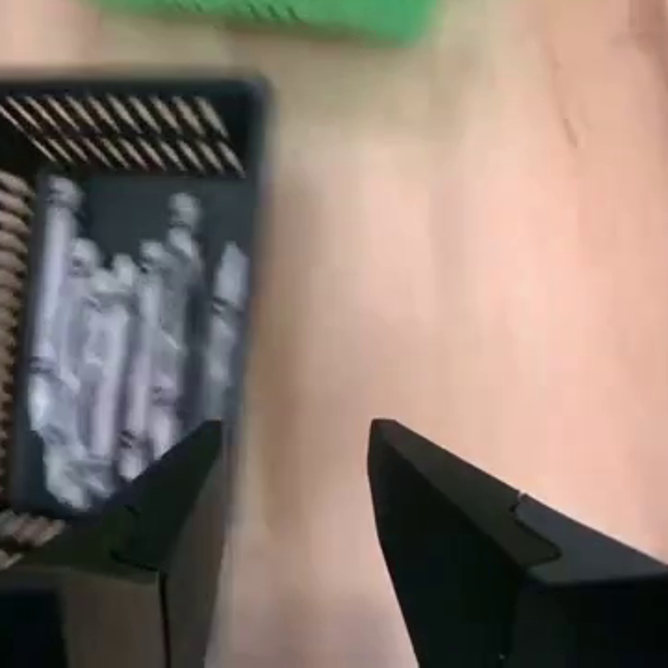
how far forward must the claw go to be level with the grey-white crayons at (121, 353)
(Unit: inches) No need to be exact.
4
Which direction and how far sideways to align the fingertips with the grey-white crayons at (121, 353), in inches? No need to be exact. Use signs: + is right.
-2
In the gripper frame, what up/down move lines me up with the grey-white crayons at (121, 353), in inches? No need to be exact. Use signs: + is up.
-1
